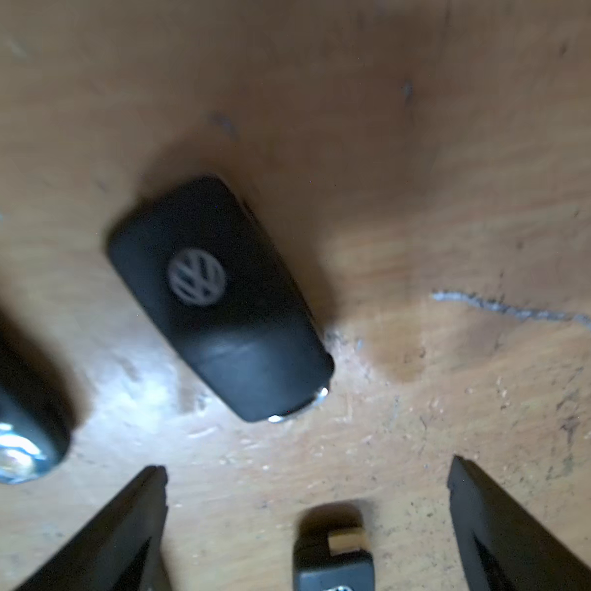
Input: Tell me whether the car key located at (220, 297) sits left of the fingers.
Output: yes
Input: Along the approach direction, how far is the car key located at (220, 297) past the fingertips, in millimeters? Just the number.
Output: 5
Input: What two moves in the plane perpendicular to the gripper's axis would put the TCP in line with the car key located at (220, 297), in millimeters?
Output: left: 19 and up: 53
